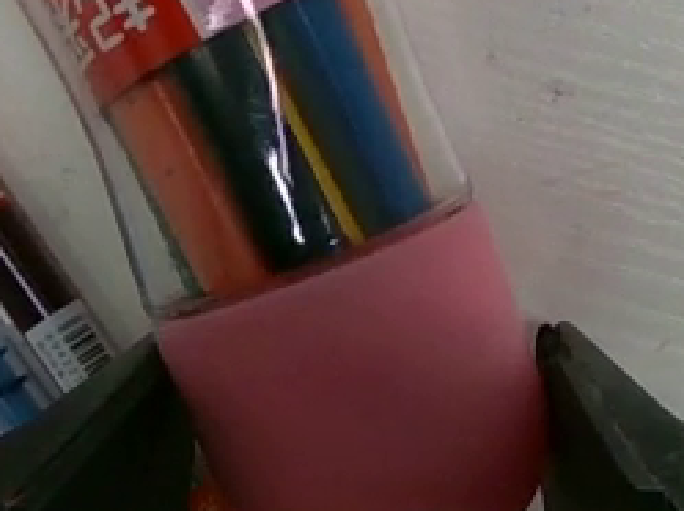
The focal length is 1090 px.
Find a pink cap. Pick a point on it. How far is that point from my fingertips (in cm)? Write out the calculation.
Where the fingertips would meet: pixel (368, 349), depth ≈ 14.9 cm
Pink cap: pixel (361, 394), depth ≈ 11.7 cm
Ahead = object depth - fingertip depth = 11.7 - 14.9 = -3.2 cm
Right of the fingertips ≈ 0.0 cm
Down from the fingertips ≈ 0.1 cm
Total distance = sqrt(ahead^2 + right^2 + down^2) = sqrt((-3.2)^2 + 0.0^2 + 0.1^2) = 3.2 cm
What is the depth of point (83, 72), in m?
0.117
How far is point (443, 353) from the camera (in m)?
0.119
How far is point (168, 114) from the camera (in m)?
0.114
